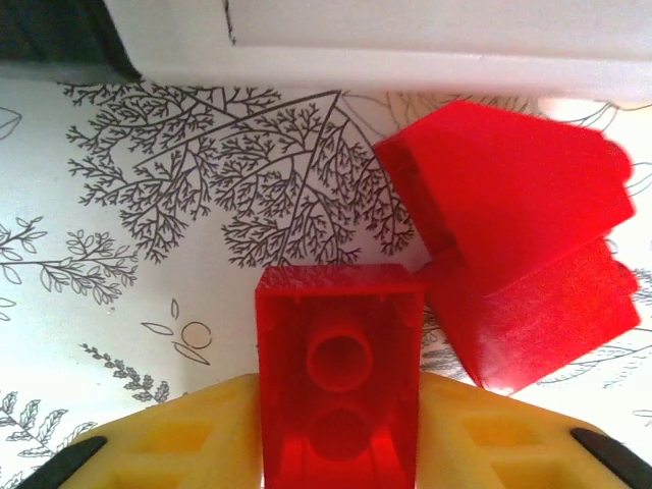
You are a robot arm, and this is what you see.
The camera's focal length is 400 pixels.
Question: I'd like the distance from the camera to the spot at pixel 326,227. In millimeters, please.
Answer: About 95 mm

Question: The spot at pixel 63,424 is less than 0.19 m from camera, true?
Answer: Yes

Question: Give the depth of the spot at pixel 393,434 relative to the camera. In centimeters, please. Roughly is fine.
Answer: About 8 cm

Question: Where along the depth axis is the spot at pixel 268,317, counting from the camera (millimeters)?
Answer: About 77 mm

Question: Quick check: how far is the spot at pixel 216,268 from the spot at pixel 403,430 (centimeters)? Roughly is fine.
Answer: About 6 cm

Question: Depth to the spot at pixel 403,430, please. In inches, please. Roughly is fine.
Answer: About 3 in

